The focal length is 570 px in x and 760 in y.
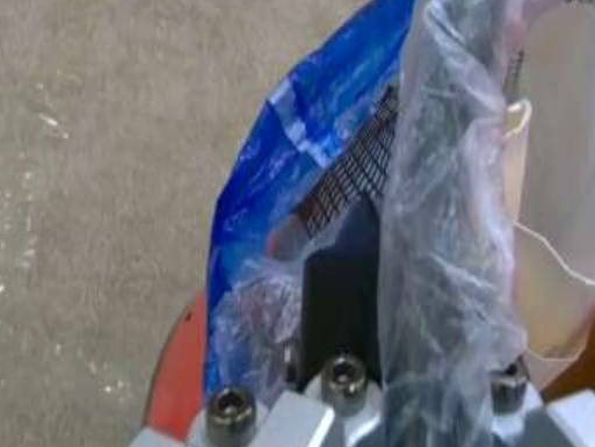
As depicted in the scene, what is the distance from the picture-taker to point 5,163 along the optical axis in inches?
19.37

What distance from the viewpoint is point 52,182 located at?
0.499 m

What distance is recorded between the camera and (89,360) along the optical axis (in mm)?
447

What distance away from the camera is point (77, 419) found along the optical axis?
428 millimetres

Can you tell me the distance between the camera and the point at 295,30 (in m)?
0.673

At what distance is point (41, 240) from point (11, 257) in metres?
0.024

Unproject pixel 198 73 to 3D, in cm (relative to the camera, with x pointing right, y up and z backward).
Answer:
(-10.2, 11.8, -59.9)

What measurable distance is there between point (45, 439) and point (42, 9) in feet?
1.053

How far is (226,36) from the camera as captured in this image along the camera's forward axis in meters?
0.633

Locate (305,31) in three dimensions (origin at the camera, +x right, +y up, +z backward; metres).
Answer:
(0.011, 0.172, -0.678)

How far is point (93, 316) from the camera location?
463 millimetres

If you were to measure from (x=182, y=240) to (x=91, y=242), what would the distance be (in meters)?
0.077

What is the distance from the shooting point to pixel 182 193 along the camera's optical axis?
535 millimetres

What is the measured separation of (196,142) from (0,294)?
202mm

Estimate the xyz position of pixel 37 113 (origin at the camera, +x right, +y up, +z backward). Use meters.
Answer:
(-0.232, 0.074, -0.520)

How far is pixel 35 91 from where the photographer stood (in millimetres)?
529
